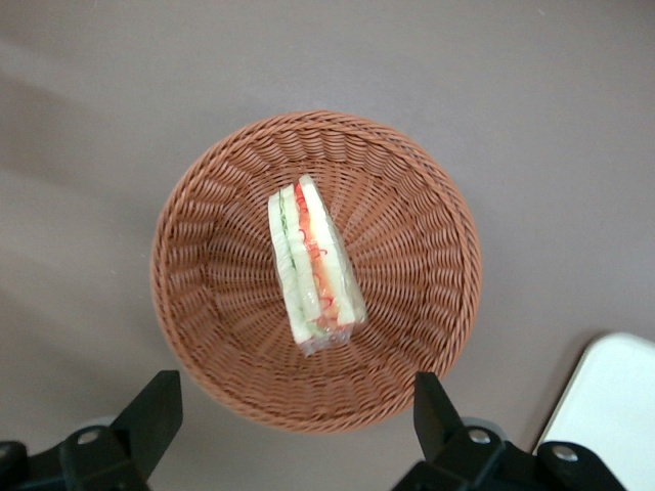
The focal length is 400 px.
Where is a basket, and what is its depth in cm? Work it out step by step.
Position in the image: (205, 307)
Edge pixels: (195, 378), (436, 164)
Size in pixels = √((436 − 195)² + (378 − 164)²) = 322 px
Physical size ≈ 28.8 cm
Distance = focal length × physical size / size in pixels = 400 × 28.8 / 322 = 35.8 cm
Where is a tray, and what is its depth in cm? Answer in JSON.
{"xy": [609, 410], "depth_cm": 42.8}
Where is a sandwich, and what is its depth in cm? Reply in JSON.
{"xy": [312, 266], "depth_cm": 30.1}
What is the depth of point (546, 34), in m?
0.370
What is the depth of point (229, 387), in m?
0.375
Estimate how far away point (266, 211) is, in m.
0.383
